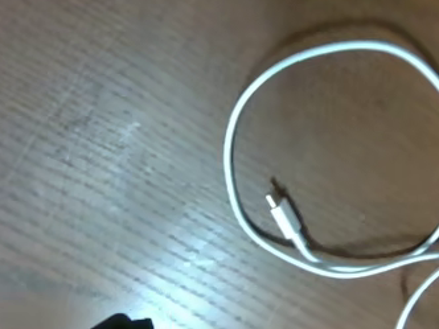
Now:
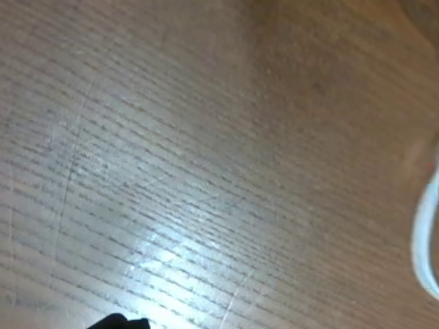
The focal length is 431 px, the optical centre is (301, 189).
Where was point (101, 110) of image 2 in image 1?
[173, 113]
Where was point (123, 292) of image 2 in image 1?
[176, 288]
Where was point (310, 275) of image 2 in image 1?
[355, 282]
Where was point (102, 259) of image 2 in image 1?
[160, 255]
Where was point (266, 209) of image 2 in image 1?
[320, 216]
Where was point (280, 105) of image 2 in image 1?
[343, 117]
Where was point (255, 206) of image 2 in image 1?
[310, 213]
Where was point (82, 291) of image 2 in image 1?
[138, 284]
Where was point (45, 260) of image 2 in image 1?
[107, 253]
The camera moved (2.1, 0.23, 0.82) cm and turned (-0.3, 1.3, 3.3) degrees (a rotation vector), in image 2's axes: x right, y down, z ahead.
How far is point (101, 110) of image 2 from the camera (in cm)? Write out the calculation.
In image 1: (173, 113)
Lens distortion: small
Corrected for the turn = (173, 113) rotated by (0.3, -1.3, -3.3) degrees = (158, 118)
Disparity in x = 158 - 101 = 57 px
Pixels from centre = 158 - 301 = -143 px
Depth = (focal length × move right - pixels from centre × move ahead) / disparity = (431 × 2.1 - (-143) × 0.82) / 57 = (905.1 - (-117.26)) / 57 = 1022.36 / 57 = 17.9 cm
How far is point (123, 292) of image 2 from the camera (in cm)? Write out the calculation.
In image 1: (176, 288)
Lens distortion: small
Corrected for the turn = (176, 288) rotated by (0.3, -1.3, -3.3) degrees = (171, 294)
Disparity in x = 171 - 123 = 48 px
Pixels from centre = 171 - 301 = -130 px
Depth = (focal length × move right - pixels from centre × move ahead) / disparity = (431 × 2.1 - (-130) × 0.82) / 48 = (905.1 - (-106.6)) / 48 = 1011.7 / 48 = 21.1 cm
